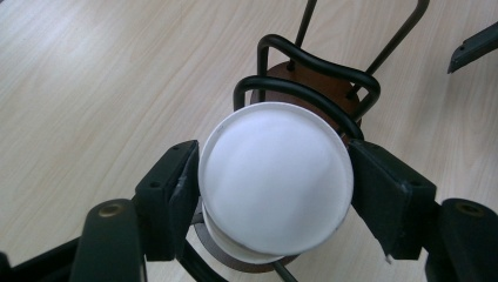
gripper aperture needed for the white paper cup at (x=275, y=172)? 1.9 inches.
